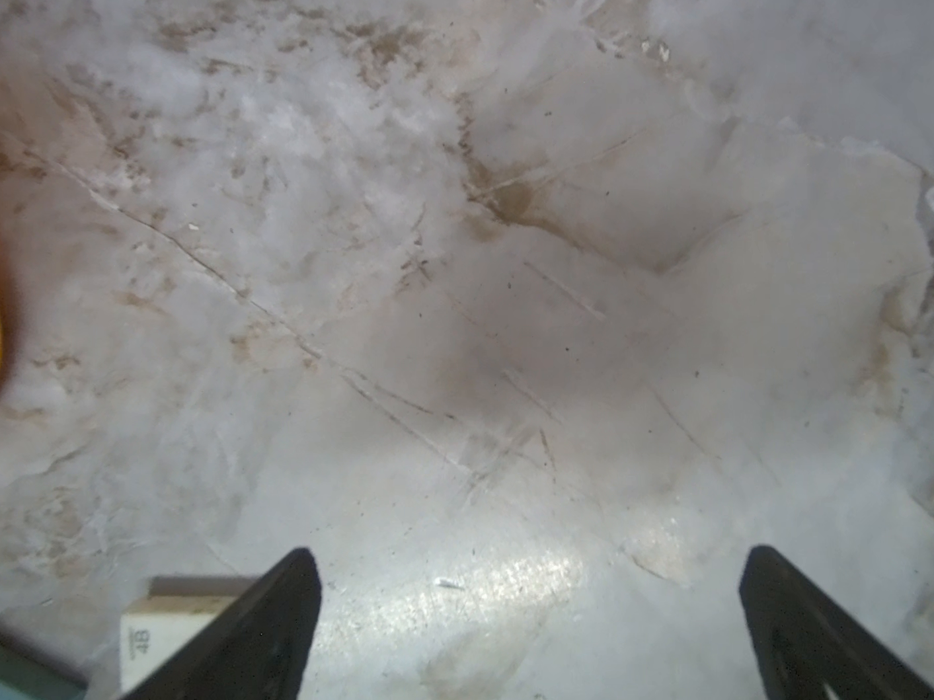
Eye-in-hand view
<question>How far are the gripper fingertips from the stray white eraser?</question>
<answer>approx 12.9 centimetres</answer>
